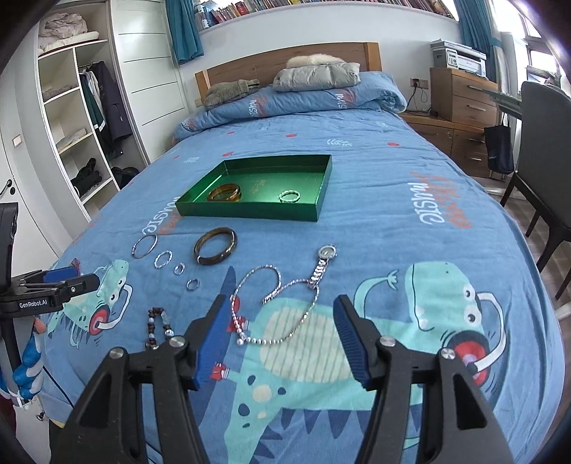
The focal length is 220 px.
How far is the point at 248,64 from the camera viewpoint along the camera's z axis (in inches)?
53.88

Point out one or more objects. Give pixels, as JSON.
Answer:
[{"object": "chain", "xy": [275, 303]}]

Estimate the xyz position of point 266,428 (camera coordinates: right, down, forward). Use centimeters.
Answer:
(-1.6, 17.6, 14.9)

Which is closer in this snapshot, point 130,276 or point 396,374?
point 396,374

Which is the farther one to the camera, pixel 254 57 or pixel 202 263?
pixel 254 57

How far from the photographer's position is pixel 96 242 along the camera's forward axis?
485mm

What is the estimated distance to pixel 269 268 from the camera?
29.2 centimetres

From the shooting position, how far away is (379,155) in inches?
20.88

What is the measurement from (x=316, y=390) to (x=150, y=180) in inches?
35.89

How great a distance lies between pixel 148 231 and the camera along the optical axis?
0.436 metres

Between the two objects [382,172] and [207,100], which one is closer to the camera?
[382,172]

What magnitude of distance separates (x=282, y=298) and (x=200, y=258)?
14.6cm

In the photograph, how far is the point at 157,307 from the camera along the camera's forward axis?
27.0 centimetres

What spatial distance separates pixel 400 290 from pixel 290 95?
1317 millimetres

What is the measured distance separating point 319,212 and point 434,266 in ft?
0.662

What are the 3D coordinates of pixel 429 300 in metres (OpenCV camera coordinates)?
(0.169, 0.070, 0.204)

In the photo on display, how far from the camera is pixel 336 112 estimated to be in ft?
3.561

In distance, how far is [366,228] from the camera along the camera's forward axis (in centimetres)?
31.6
